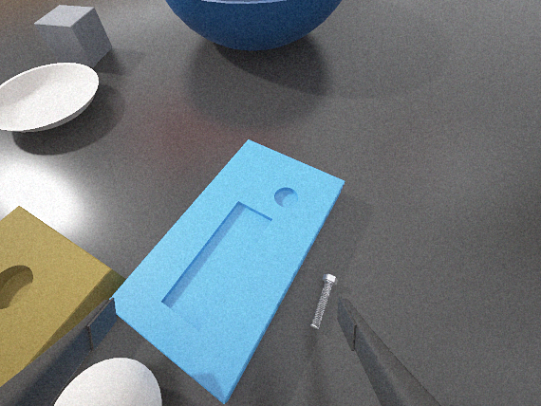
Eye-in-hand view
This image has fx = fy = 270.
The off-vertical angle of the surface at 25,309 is 90°.
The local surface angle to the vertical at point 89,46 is 0°.
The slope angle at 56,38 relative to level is 90°.
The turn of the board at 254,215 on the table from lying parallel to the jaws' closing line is 58°.
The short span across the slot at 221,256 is 0.02 meters.
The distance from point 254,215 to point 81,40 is 0.23 meters.
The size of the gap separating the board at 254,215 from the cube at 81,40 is 0.19 meters.
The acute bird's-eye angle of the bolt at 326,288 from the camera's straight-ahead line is 22°.
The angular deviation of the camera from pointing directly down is 32°.
